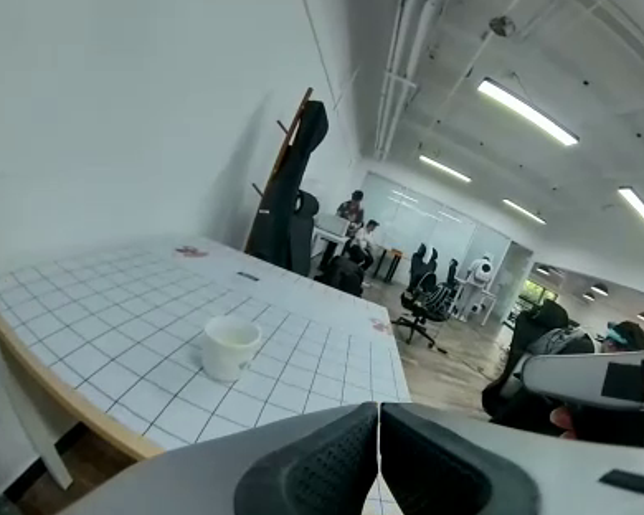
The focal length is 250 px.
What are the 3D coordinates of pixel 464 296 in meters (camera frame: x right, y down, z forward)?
(2.814, 0.756, 4.344)

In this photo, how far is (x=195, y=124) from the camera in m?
0.952

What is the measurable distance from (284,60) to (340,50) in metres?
0.964

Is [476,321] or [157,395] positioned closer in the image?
[157,395]

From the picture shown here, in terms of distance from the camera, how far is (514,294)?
4.374 meters

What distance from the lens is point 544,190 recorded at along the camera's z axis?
4.156 metres

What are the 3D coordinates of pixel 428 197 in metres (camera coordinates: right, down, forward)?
(2.266, -1.359, 5.015)

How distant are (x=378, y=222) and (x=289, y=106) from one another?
3.985m

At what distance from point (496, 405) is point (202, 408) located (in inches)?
61.74

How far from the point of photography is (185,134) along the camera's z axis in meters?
0.927

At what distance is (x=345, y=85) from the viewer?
246.8cm

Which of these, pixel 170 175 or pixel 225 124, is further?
pixel 225 124

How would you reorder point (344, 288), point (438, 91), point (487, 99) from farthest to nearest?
point (438, 91), point (487, 99), point (344, 288)

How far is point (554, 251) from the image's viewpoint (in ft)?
13.233

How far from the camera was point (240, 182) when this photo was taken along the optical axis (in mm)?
1493

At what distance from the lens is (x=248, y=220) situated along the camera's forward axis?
1.801m

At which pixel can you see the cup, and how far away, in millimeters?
[230, 347], 402 millimeters

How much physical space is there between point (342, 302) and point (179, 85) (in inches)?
40.88
